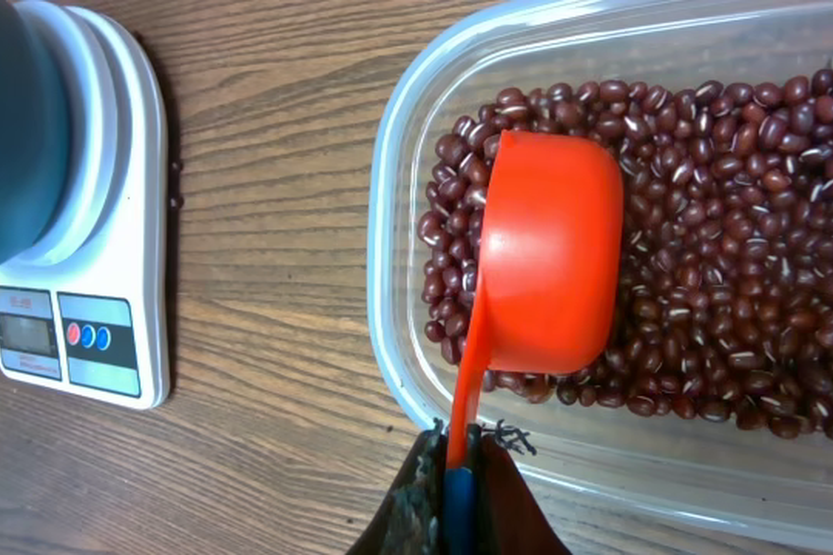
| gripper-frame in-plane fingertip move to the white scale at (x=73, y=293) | 22.7 centimeters left, 5.5 centimeters down |
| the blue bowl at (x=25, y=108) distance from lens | 22.0 centimeters |
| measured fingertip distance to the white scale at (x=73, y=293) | 29.3 centimeters |
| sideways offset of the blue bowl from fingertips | 19.9 centimeters left |
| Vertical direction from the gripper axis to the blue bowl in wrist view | up |
